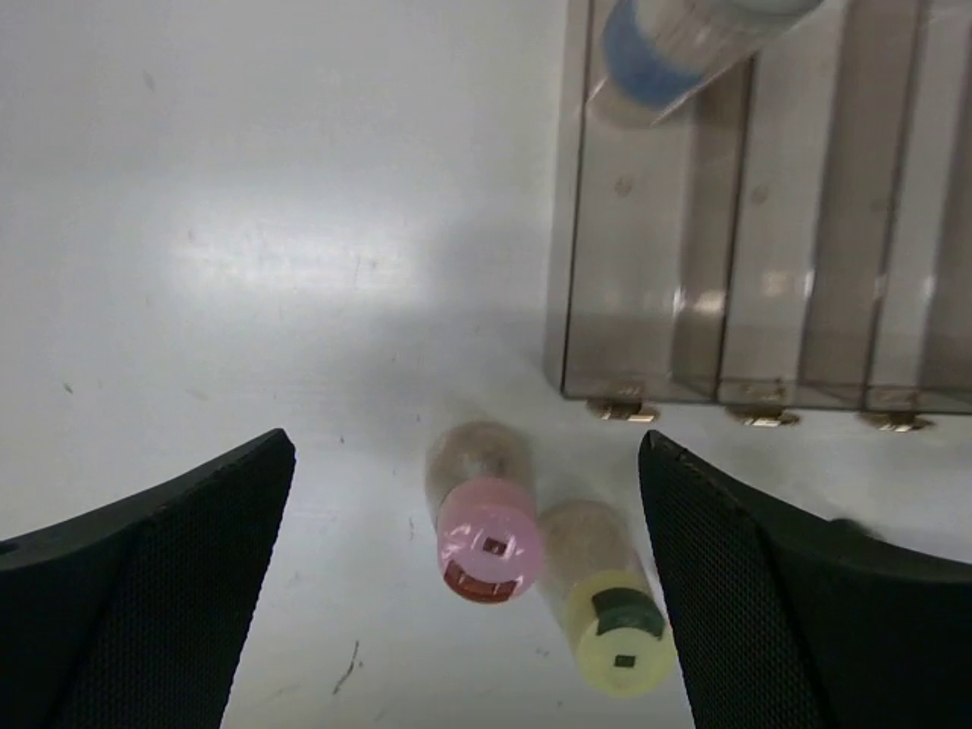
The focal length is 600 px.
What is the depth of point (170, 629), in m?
0.09
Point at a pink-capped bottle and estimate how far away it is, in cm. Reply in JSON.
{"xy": [480, 570], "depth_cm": 25.6}
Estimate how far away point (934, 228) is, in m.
0.35
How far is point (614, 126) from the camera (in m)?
0.33
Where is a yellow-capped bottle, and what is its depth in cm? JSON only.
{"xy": [596, 588], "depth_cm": 28.3}
